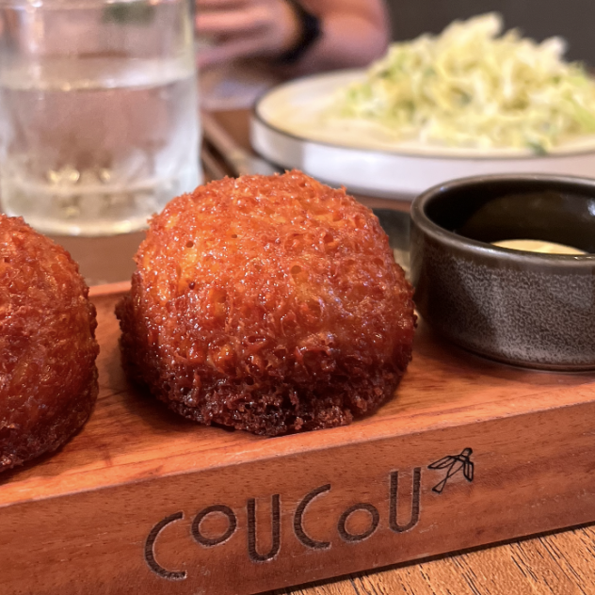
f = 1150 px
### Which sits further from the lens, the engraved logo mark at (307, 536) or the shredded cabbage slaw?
That would be the shredded cabbage slaw.

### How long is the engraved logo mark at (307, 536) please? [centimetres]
Somewhere around 6.7 cm.

